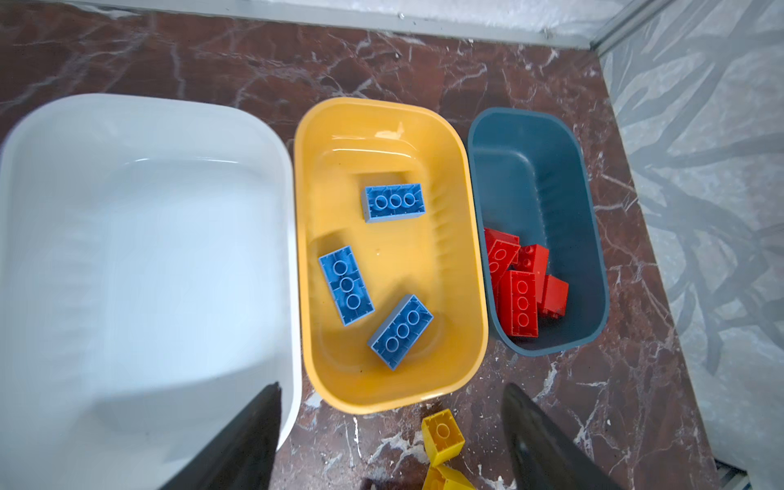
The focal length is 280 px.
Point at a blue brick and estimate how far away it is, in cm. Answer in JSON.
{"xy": [390, 203], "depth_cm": 28.5}
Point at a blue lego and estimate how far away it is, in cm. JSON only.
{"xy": [409, 319], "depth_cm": 28.1}
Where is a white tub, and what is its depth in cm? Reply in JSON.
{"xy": [151, 308], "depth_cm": 22.5}
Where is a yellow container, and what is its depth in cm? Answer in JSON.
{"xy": [363, 143], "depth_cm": 29.8}
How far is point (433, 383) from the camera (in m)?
0.239
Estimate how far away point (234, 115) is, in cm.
21.0
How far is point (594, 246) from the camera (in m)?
0.320
